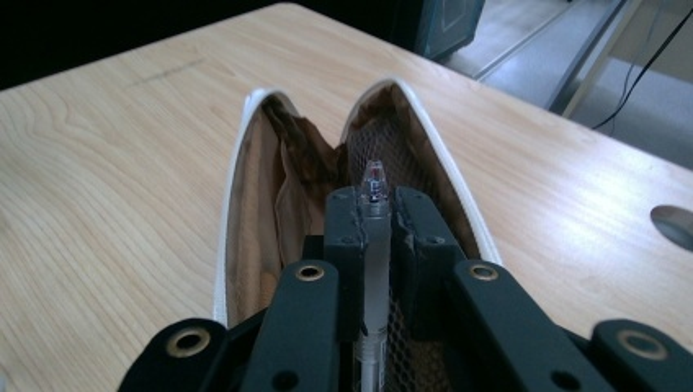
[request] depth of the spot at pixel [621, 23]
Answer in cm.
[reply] 118.2
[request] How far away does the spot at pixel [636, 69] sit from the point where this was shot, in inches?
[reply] 46.9
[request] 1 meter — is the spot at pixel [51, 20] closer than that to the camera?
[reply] yes
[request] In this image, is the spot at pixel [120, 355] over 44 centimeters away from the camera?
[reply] no
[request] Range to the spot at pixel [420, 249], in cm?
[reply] 7.4
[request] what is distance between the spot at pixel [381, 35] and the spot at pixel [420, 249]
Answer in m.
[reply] 1.336
